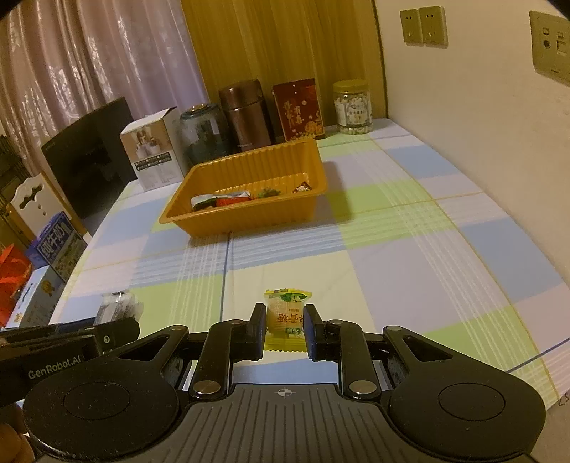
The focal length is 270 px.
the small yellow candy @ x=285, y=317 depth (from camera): 5.4 inches
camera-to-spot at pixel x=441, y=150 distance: 19.6 inches
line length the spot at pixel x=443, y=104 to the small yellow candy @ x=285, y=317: 21.7 inches
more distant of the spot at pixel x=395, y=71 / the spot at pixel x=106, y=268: the spot at pixel x=395, y=71
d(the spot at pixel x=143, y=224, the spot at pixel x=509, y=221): 27.9 inches
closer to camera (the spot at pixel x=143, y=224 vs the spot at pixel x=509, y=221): the spot at pixel x=509, y=221
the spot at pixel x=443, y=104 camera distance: 16.8 inches
